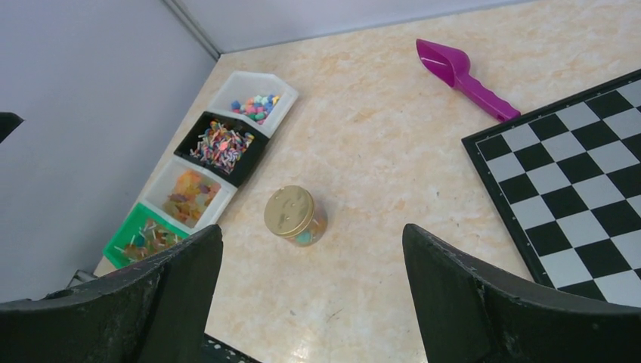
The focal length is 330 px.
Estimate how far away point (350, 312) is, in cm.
45.5
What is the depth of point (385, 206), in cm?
51.1
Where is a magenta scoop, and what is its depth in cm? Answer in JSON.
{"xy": [444, 60], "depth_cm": 53.5}
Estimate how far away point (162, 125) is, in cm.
93.3
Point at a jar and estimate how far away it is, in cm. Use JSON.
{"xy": [295, 213], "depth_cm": 49.7}
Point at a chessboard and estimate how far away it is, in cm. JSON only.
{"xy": [555, 159], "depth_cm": 41.3}
